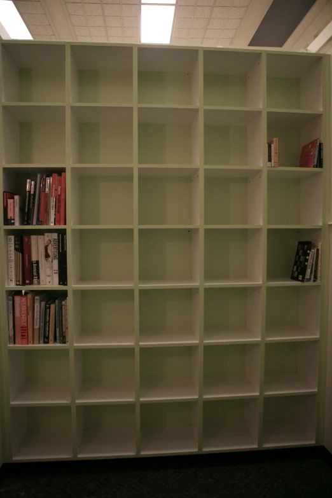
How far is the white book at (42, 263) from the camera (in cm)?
186.6
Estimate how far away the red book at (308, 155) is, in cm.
201.2
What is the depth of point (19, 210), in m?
1.837
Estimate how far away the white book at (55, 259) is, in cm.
186.1
